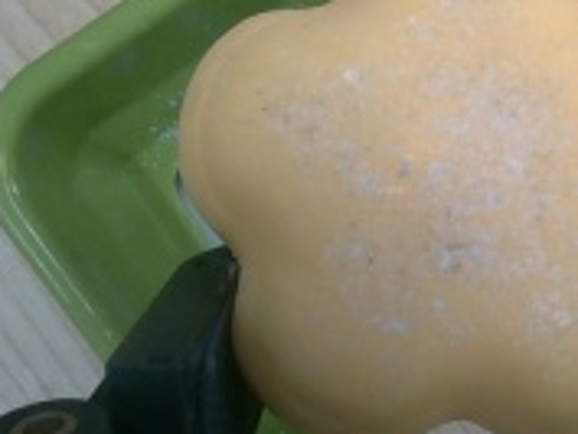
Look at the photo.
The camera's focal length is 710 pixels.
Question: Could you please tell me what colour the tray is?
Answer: The tray is green.

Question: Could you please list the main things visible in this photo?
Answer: Rounded lobed object, tray, gripper, tabletop

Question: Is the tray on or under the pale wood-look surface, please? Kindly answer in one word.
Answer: On

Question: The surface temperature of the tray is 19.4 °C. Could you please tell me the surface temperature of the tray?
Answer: The surface temperature of the tray is 19.4 °C.

Question: i need the depth for pixel column 138, row 155
Answer: 15.5 cm

